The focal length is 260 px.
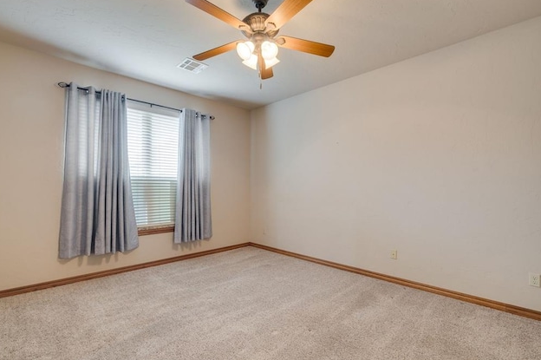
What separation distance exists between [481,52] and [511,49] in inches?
8.5

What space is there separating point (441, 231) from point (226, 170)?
10.8 ft

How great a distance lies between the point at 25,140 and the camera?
277cm

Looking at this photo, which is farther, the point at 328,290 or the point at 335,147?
the point at 335,147

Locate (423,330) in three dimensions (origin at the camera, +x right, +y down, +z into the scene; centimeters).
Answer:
(120, 117, 206)

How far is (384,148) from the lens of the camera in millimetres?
3231

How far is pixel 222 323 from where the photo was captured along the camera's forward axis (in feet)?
7.08

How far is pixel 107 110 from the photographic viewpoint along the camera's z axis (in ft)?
10.6

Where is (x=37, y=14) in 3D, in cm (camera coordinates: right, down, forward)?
(-201, -143, 224)

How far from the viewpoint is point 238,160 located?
488 centimetres

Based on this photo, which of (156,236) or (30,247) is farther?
(156,236)

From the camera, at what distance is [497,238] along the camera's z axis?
8.05ft

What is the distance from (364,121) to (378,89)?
417 millimetres

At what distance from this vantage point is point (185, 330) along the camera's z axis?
205cm

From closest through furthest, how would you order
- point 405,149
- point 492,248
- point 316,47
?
1. point 316,47
2. point 492,248
3. point 405,149

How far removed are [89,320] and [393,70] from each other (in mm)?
4012

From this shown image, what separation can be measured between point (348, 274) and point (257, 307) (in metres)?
1.45

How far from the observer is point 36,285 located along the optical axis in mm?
2794

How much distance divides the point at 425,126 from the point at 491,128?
0.57m

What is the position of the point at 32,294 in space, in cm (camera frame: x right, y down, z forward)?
(-244, 117, 268)

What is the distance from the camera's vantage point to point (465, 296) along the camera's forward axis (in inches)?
102

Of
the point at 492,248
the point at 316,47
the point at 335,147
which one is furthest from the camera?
the point at 335,147
